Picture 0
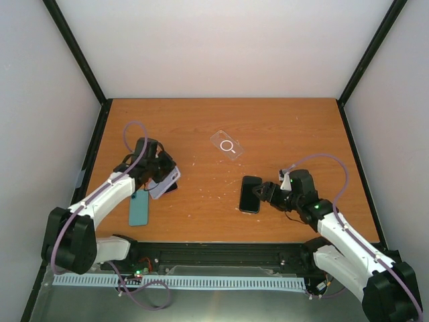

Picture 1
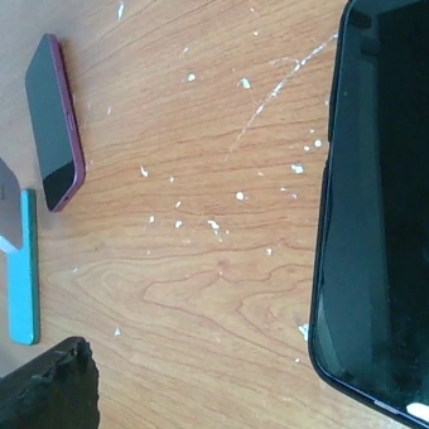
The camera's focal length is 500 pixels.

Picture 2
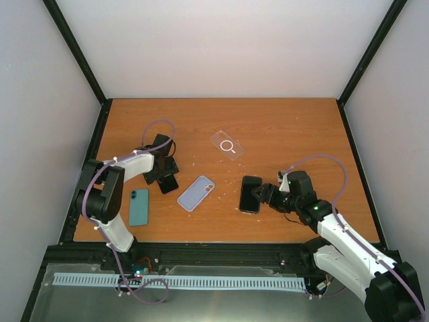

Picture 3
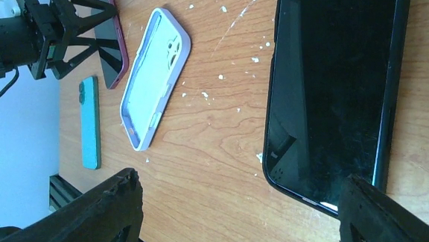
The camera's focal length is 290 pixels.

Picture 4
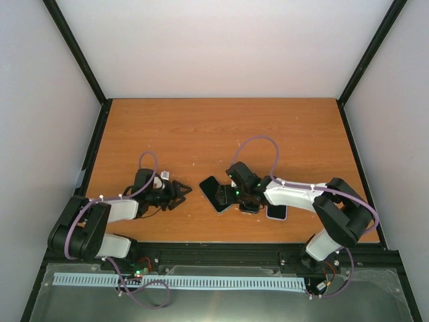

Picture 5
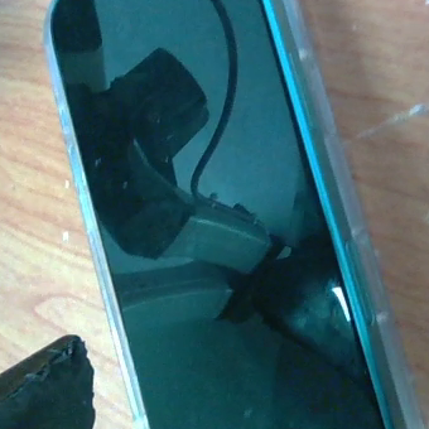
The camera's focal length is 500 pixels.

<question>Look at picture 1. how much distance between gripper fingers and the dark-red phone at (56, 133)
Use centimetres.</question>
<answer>36.8</answer>
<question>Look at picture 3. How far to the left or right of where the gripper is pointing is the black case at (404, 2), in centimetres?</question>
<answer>right by 7.4</answer>
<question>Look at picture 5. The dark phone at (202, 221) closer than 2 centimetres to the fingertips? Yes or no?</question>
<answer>no</answer>
